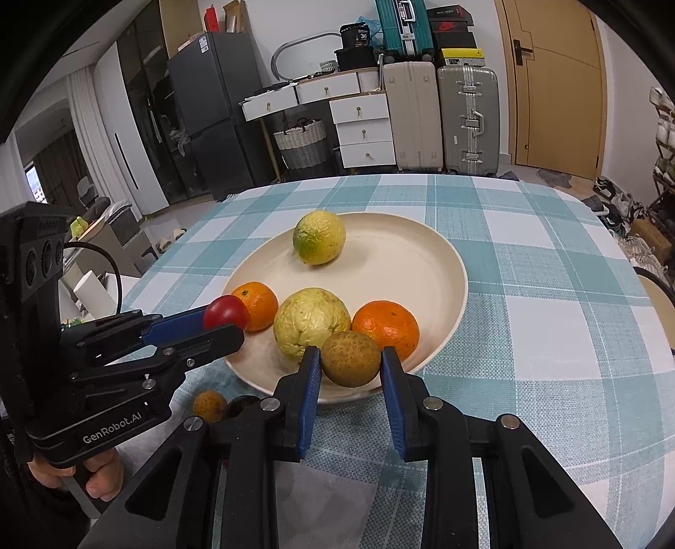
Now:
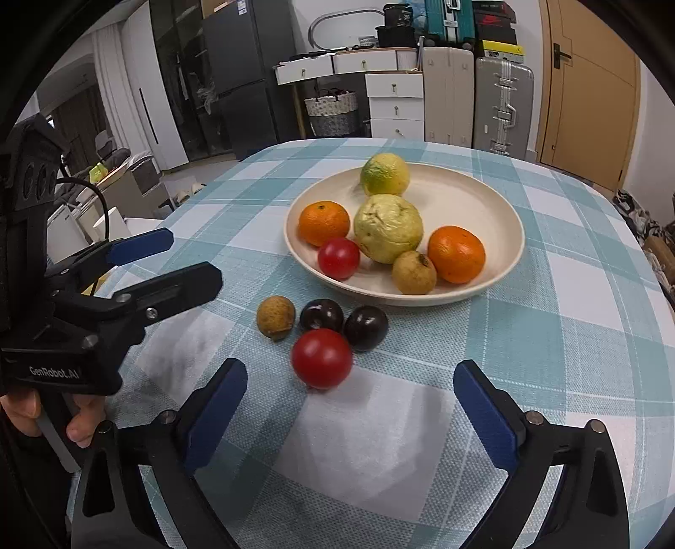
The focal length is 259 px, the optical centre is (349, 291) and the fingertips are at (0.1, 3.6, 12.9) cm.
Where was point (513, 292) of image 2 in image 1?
[456, 362]
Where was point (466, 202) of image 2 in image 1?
[409, 251]
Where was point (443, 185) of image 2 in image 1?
[385, 233]
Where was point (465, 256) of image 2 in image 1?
[393, 340]
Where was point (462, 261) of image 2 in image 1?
[389, 346]
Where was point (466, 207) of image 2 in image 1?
[409, 258]
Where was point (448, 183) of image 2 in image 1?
[390, 230]
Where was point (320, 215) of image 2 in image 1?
[243, 302]
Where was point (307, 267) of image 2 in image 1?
[228, 367]
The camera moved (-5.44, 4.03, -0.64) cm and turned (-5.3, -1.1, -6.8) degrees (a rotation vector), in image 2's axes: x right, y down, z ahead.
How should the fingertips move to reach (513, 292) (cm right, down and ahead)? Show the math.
In image 1: (456, 362)
Lens distortion: too large to triangulate
Depth ≈ 16.9 cm
Right of the camera ≈ 12.4 cm
Down from the camera ≈ 0.1 cm
From the fingertips = (right, down, depth) - fingertips = (12.4, 0.1, 16.9) - (0.1, 3.6, 12.9) = (12.3, -3.5, 4.0) cm
Between the fingers? no
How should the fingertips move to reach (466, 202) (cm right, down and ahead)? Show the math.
In image 1: (409, 251)
Lens distortion: too large to triangulate
Depth ≈ 23.7 cm
Right of the camera ≈ 12.1 cm
Down from the camera ≈ -9.2 cm
From the fingertips = (right, down, depth) - fingertips = (12.1, -9.2, 23.7) - (0.1, 3.6, 12.9) = (12.0, -12.8, 10.8) cm
Between the fingers? no
